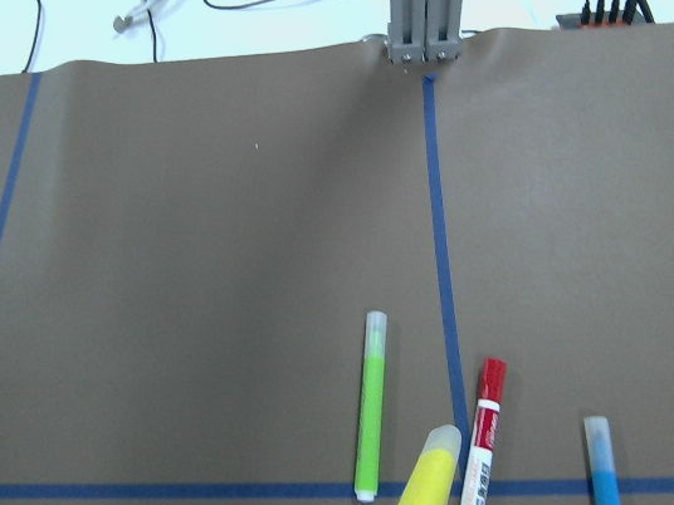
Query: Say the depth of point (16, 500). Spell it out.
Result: four hundred thirty-one millimetres
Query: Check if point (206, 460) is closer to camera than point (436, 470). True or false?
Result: false
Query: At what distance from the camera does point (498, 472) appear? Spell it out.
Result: four hundred four millimetres
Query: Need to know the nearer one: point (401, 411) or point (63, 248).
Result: point (401, 411)
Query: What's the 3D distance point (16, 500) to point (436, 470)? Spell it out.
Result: three hundred fifty-four millimetres
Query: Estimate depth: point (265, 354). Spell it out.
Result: four hundred fifty-seven millimetres
